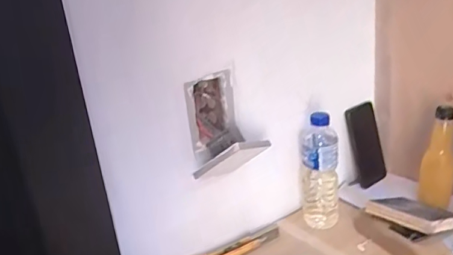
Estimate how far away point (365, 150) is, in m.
0.977
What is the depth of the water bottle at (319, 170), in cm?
82.6
